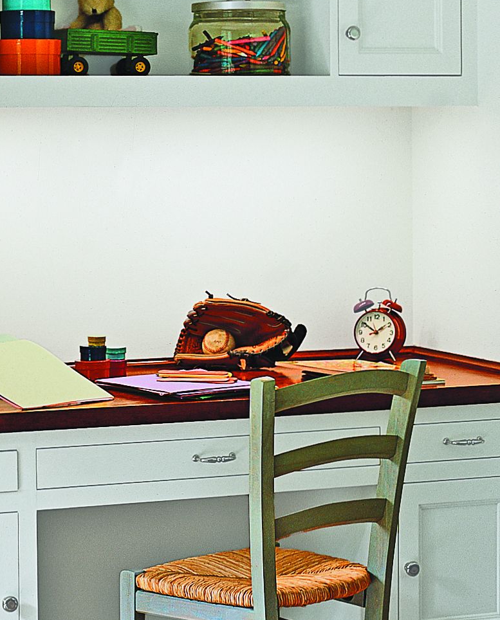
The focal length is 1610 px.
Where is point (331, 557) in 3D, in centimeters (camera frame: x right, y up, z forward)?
(17, -52, 348)

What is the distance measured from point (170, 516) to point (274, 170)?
89 centimetres

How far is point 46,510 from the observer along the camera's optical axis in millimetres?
3697

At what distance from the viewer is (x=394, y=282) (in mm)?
4180

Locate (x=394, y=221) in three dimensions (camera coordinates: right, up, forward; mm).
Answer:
(373, 229, 4172)

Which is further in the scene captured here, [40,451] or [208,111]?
[208,111]

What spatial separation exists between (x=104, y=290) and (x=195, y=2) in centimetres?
73

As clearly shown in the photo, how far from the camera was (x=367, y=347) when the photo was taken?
3.88 m

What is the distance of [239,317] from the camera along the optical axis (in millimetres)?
3808

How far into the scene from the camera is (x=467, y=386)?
3.61 metres

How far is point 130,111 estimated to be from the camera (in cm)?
389

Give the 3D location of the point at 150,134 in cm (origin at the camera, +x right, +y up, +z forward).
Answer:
(-24, 43, 392)

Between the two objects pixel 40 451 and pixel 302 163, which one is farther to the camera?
pixel 302 163

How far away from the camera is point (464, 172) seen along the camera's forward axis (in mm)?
3943

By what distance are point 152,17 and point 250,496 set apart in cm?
135

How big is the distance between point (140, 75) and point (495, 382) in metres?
1.06

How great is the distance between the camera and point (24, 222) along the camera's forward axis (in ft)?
12.6

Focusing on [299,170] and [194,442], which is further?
[299,170]

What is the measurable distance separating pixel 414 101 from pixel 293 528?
1.16m

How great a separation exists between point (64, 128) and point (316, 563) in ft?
4.01

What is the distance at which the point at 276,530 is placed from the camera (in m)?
3.09
